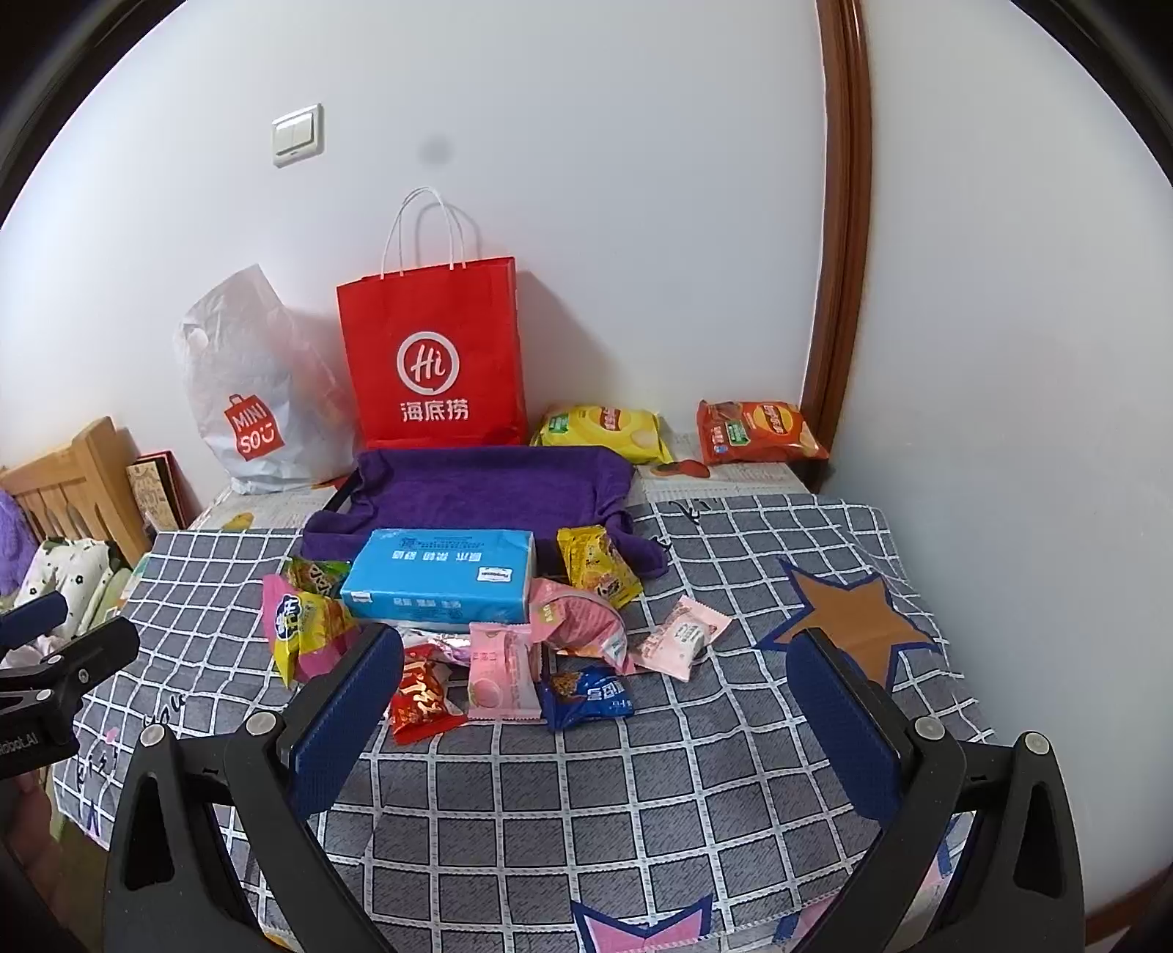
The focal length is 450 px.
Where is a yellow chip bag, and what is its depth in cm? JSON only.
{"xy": [604, 429], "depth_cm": 61.1}
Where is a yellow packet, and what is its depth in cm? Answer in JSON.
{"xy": [598, 564], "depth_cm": 35.9}
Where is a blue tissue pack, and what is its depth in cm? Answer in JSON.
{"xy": [443, 576], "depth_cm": 33.3}
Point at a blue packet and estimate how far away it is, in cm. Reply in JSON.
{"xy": [590, 696], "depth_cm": 29.3}
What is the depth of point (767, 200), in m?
0.51
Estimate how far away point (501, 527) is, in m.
0.48
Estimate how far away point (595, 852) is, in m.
0.21
